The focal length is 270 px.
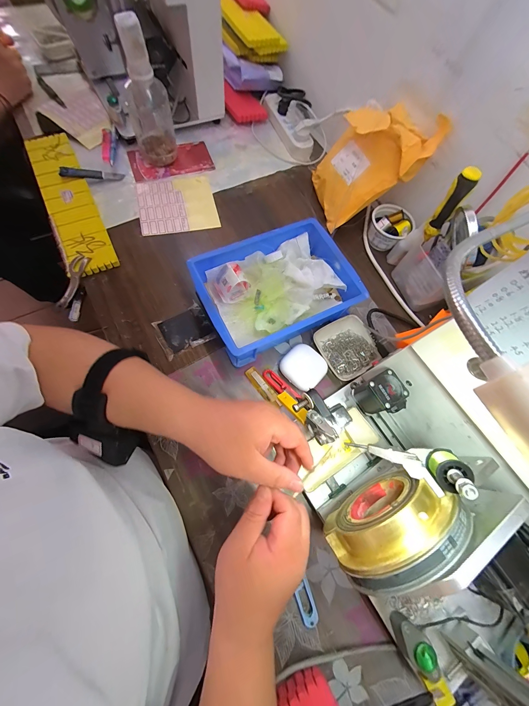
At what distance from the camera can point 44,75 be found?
0.671m

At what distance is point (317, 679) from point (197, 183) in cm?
80.5

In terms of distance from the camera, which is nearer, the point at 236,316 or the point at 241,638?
the point at 241,638

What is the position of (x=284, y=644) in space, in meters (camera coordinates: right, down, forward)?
(0.025, 0.350, 0.326)

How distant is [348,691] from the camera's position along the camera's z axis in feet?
1.037

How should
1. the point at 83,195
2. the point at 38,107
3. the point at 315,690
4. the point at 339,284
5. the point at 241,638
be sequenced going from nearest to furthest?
the point at 241,638
the point at 315,690
the point at 339,284
the point at 83,195
the point at 38,107

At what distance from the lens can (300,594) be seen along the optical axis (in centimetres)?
34.6

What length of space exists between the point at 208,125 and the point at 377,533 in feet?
2.726

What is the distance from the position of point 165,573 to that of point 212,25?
82.7cm

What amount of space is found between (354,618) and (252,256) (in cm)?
53.4

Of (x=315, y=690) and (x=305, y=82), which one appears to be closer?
(x=315, y=690)

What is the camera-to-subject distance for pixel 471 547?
0.647 feet

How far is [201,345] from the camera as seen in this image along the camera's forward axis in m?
0.449

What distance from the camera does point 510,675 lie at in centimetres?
25.8

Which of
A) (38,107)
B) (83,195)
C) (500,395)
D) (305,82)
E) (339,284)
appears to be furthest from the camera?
(305,82)

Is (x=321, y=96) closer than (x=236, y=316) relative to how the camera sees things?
No

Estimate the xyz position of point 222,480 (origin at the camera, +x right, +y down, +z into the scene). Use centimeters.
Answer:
(-5.9, 18.0, 38.2)

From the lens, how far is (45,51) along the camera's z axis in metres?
0.701

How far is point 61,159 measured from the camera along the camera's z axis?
0.549 metres

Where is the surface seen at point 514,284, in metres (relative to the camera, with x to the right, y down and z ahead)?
(0.155, -0.042, 0.168)

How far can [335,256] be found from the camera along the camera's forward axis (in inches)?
18.01

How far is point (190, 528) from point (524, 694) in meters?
0.358

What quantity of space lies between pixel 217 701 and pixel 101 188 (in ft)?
2.493
